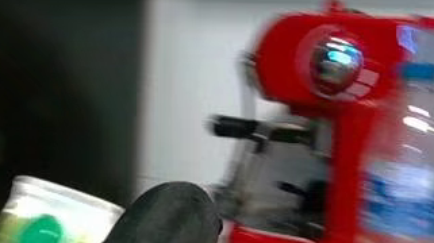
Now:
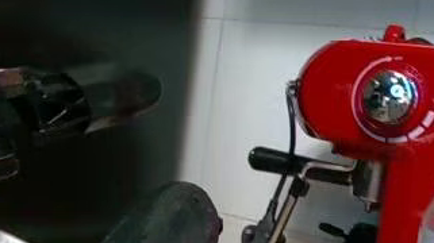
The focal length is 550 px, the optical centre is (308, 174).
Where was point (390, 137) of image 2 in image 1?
[336, 95]
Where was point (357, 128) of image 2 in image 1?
[307, 90]
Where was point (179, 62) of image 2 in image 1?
[130, 42]
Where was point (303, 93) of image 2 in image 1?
[258, 63]
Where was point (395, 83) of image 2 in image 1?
[338, 49]
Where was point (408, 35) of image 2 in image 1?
[345, 7]
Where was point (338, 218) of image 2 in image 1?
[291, 178]
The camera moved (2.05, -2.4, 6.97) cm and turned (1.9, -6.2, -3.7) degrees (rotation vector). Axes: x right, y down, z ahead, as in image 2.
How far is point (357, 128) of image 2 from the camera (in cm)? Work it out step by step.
Match in image 1: (307, 90)
Lens distortion: small
Corrected for the turn = (307, 90) rotated by (-1.9, 6.2, 3.7) degrees = (371, 110)
Disparity in y = 110 - 128 = -18 px
Pixels from centre = 110 - 174 = -64 px
Depth = (focal length * move down - pixels from centre * move ahead) / disparity = (550 * (-2.4) - (-64) * 6.97) / (-18) = (-1320 - (-446.08)) / (-18) = -873.92 / (-18) = 48.6 cm
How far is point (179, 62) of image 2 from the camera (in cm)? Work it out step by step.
Match in image 1: (130, 42)
Lens distortion: small
Corrected for the turn = (130, 42) rotated by (-1.9, 6.2, 3.7) degrees = (203, 56)
Disparity in x = 203 - 179 = 24 px
Pixels from centre = 203 - 308 = -105 px
Depth = (focal length * move right - pixels from centre * move ahead) / disparity = (550 * 2.05 - (-105) * 6.97) / 24 = (1127.5 - (-731.85)) / 24 = 1859.35 / 24 = 77.5 cm
